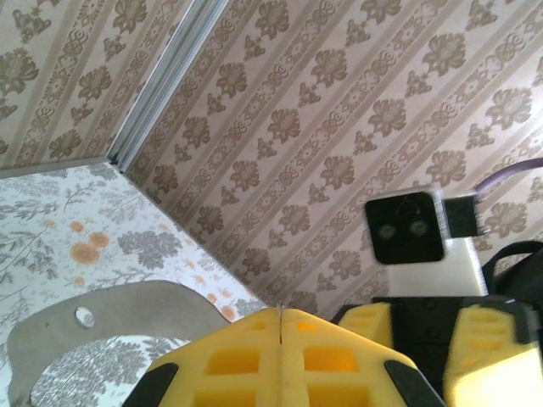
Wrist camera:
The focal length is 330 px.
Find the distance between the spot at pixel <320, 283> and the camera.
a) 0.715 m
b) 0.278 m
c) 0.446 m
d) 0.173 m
a)

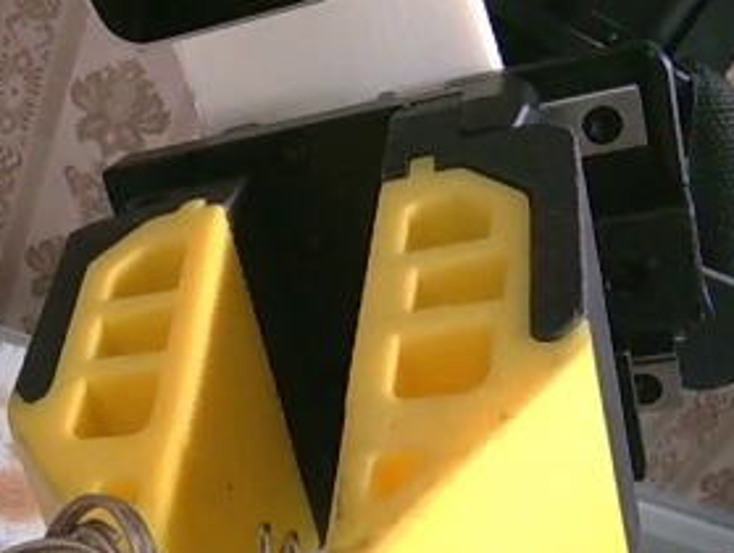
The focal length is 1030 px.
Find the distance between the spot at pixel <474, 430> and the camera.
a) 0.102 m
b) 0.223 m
a)

